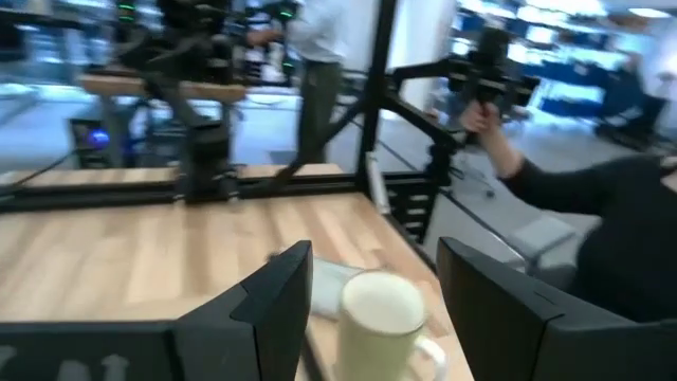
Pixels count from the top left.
[request] Straight-line distance, the point at (x=96, y=70) to the person near (x=592, y=201)? Round it.
[reply] 213 cm
[request] Not the pixel distance, the real one: how far is the white mug near (x=382, y=315) from the point at (x=203, y=229)? Round it.
[reply] 43 cm
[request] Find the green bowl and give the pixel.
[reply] I don't see the green bowl anywhere in the frame.
